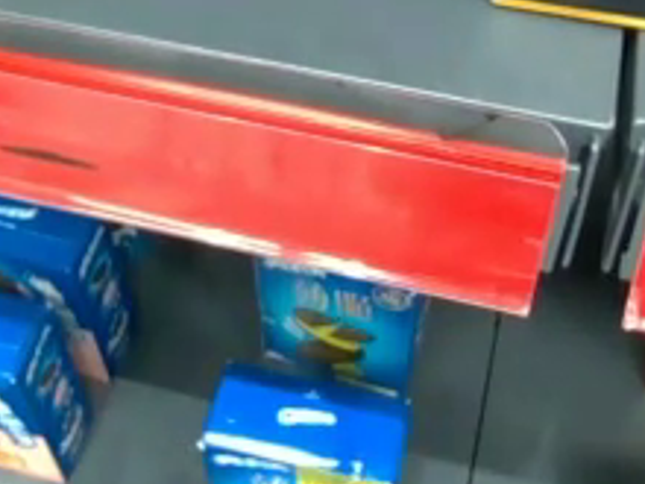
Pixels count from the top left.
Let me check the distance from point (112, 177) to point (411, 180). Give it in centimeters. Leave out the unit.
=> 8.0
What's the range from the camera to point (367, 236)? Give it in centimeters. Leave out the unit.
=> 24.2
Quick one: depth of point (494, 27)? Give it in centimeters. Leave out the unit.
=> 23.5
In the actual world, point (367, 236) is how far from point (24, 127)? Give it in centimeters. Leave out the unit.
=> 9.5
